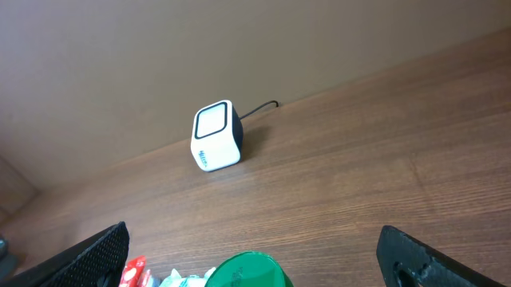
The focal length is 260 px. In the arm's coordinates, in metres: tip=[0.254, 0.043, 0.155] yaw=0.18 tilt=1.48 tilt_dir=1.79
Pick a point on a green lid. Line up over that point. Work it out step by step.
Green lid: pixel (251, 270)
Spot straight below the gripper: below the picture
Error right in the picture: about -0.041 m
Error up in the picture: about 0.051 m
Picture right, in the arm's axes = (cos(yaw), sin(yaw)) = (cos(0.18), sin(0.18)) = (0.984, 0.179)
Picture up, in the arm's axes = (-sin(yaw), cos(yaw)) = (-0.179, 0.984)
Move = error right * picture right + error up * picture up = -0.041 * (0.984, 0.179) + 0.051 * (-0.179, 0.984) = (-0.049, 0.043) m
Target = tip + move = (0.254, 0.043) + (-0.049, 0.043) = (0.205, 0.086) m
Distance to move = sqrt((-0.049)^2 + 0.043^2) = 0.065 m
Lined up before moving (within 0.02 m)? 0.065 >= 0.02, so no
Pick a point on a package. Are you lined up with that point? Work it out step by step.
Package: pixel (133, 268)
Spot straight below the gripper: below the picture
Error right in the picture: about -0.211 m
Error up in the picture: about 0.124 m
Picture right, in the arm's axes = (cos(yaw), sin(yaw)) = (cos(0.18), sin(0.18)) = (0.984, 0.179)
Picture up, in the arm's axes = (-sin(yaw), cos(yaw)) = (-0.179, 0.984)
Move = error right * picture right + error up * picture up = -0.211 * (0.984, 0.179) + 0.124 * (-0.179, 0.984) = (-0.230, 0.084) m
Target = tip + move = (0.254, 0.043) + (-0.230, 0.084) = (0.024, 0.127) m
Distance to move = sqrt((-0.230)^2 + 0.084^2) = 0.245 m
Lined up (within 0.02 m)? 0.245 >= 0.02, so no
